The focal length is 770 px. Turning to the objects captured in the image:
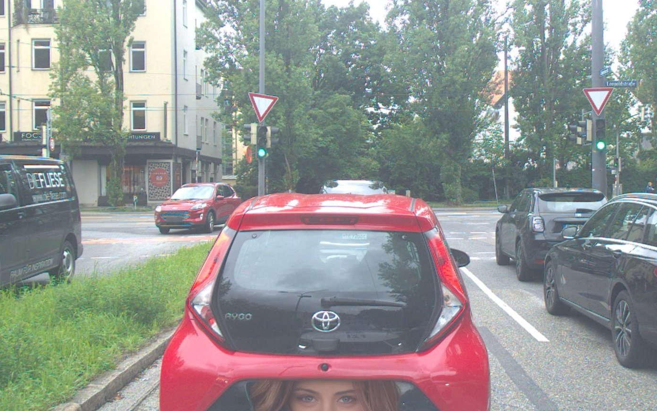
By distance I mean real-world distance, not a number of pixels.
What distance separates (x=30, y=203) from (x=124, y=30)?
140ft

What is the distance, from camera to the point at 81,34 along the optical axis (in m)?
50.8

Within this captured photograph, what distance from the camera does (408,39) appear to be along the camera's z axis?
48.6m

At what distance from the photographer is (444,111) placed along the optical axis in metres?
49.7

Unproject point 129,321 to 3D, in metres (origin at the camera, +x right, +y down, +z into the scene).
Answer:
(-1.79, 1.00, 7.13)

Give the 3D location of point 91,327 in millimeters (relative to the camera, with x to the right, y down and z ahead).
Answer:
(-1983, 977, 6629)

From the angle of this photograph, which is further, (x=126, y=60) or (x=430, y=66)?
(x=126, y=60)

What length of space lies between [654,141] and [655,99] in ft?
11.1

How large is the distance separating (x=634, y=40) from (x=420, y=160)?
1886 centimetres

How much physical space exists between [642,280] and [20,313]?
5.42m

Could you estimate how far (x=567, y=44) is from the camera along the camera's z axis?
181 feet

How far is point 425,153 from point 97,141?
23.6 metres

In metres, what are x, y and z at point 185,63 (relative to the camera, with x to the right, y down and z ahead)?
(-11.82, -11.19, 64.42)

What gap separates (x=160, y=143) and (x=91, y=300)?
53.8 metres

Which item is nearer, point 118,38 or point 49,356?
point 49,356

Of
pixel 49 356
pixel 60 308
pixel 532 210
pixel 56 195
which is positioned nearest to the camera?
pixel 49 356

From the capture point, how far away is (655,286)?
581 cm

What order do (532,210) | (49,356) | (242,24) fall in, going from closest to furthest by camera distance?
(49,356)
(532,210)
(242,24)

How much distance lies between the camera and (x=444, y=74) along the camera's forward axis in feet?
170

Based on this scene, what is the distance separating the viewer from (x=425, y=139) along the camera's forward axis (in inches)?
2027

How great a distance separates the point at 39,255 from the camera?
37.0 feet

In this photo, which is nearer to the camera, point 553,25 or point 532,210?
point 532,210

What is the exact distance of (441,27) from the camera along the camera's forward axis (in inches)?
2005
